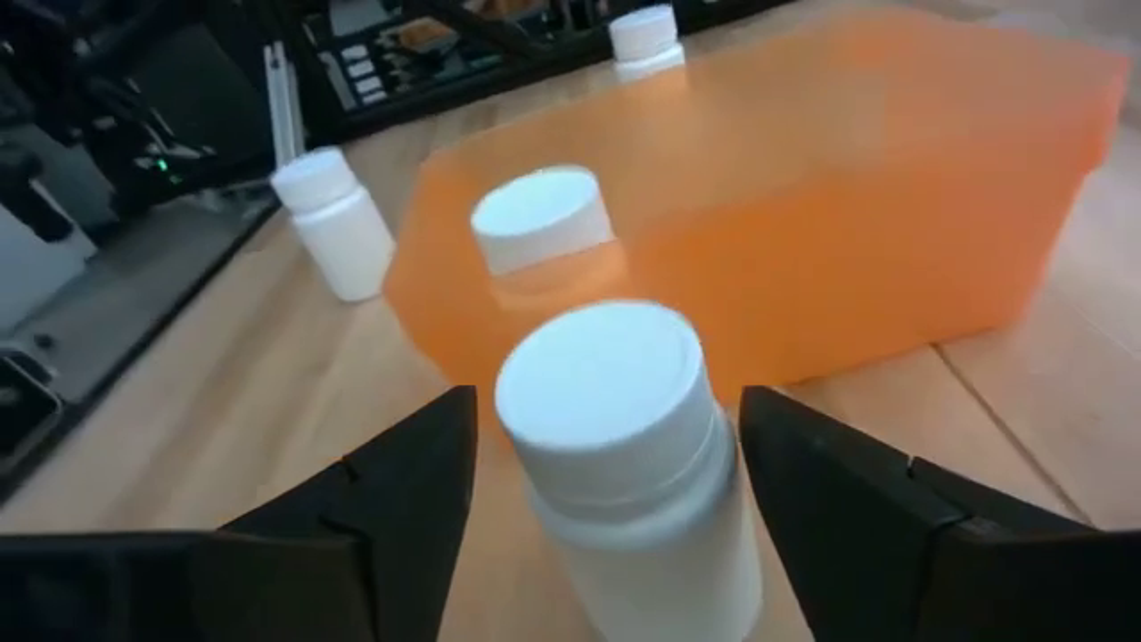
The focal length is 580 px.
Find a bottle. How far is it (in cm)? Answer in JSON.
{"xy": [612, 416], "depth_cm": 8.7}
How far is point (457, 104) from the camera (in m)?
0.59
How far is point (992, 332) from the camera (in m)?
0.17
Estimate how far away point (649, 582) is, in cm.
10.0
